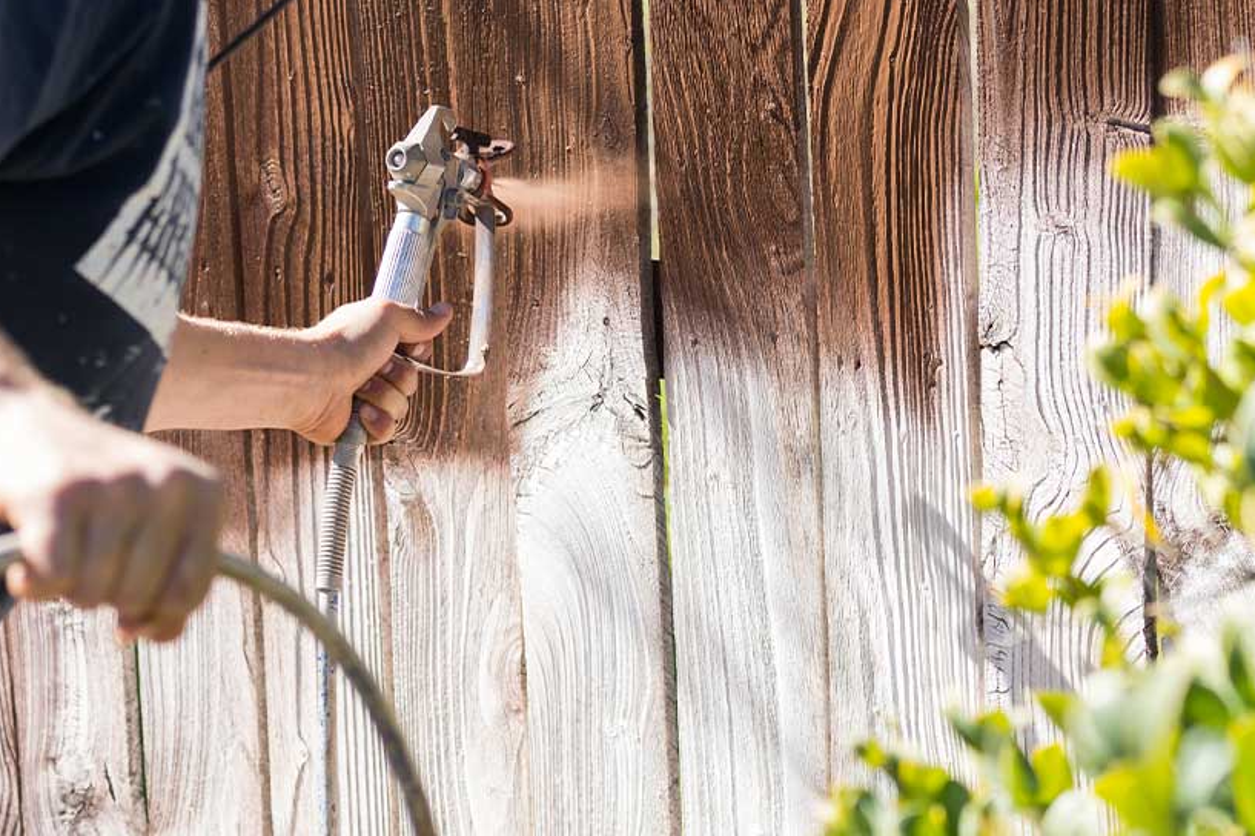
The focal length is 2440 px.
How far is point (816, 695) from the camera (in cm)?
180.8
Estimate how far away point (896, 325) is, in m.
1.749
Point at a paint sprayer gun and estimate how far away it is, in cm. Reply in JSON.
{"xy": [407, 265], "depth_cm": 169.8}
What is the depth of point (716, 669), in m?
1.823
